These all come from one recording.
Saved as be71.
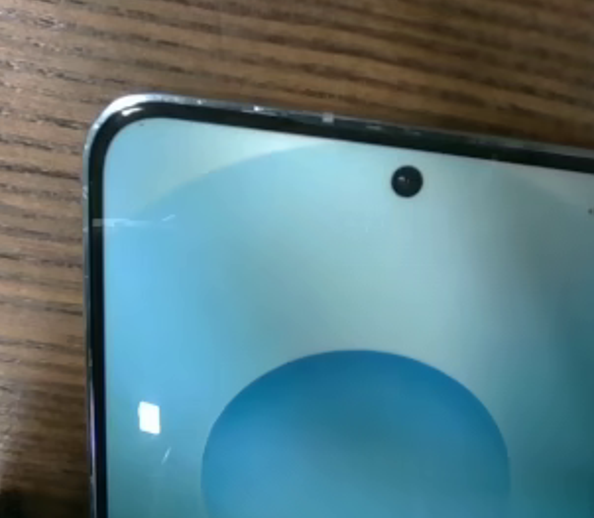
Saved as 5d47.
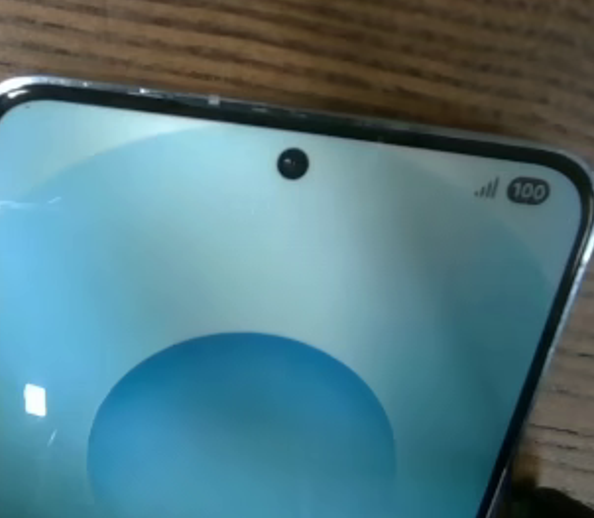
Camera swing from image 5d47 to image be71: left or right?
Left.
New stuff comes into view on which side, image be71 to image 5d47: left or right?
Right.
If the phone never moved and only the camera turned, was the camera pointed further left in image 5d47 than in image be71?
No.
